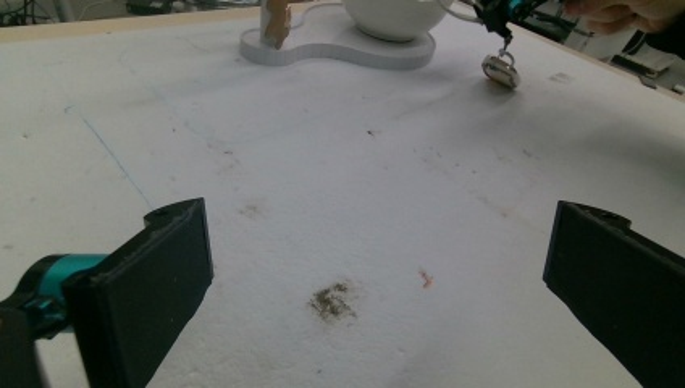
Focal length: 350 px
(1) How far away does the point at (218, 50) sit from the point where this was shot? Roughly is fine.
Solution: 0.35m
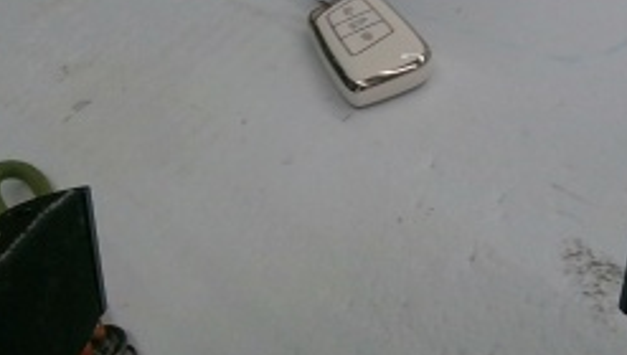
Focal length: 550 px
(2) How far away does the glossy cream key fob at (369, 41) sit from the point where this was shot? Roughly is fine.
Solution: 0.24m
